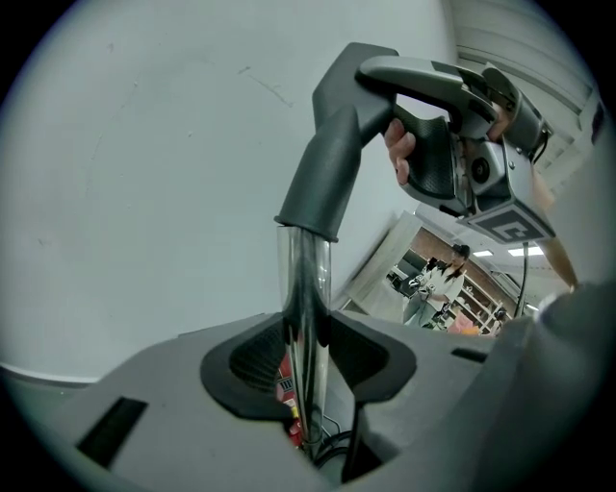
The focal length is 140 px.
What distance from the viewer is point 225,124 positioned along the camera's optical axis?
13.4cm

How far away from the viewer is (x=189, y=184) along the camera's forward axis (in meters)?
0.147

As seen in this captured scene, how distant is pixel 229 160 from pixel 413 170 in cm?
21.4

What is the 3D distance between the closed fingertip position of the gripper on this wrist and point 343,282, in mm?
806

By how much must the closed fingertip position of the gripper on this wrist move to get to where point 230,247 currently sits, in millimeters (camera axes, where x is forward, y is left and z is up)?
(135, 148, 49)

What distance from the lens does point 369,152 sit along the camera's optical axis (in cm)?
34.3

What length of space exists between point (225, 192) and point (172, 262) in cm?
14.1

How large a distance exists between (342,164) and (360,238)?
60.5 centimetres

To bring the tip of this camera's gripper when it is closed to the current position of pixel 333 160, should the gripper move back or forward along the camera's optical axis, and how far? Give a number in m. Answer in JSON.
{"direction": "back", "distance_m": 0.019}

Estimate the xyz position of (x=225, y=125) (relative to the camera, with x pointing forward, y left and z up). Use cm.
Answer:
(13.5, 10.2, 14.8)

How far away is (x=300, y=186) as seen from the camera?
0.092 m

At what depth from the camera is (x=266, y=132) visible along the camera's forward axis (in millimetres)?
171

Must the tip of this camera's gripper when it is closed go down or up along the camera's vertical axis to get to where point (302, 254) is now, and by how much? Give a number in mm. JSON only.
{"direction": "up", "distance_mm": 48}

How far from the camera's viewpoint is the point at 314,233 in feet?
0.302

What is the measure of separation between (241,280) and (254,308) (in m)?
0.153

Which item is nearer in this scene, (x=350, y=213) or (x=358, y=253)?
(x=350, y=213)

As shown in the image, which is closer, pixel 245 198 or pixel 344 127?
pixel 344 127

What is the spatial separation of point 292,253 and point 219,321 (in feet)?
1.275

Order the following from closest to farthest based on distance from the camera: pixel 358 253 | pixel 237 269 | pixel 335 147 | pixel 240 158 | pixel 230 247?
pixel 335 147 < pixel 240 158 < pixel 230 247 < pixel 237 269 < pixel 358 253

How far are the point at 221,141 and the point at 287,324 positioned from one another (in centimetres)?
21.6

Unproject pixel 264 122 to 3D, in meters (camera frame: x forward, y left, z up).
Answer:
(0.161, 0.061, 0.170)

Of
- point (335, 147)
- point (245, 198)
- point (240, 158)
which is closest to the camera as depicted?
point (335, 147)

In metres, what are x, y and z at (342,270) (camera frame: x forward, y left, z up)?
(0.728, -0.175, -0.131)

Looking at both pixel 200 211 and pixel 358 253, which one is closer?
pixel 200 211

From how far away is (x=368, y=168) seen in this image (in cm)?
38.2

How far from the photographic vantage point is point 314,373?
0.098 m

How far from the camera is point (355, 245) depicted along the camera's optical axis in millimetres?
657
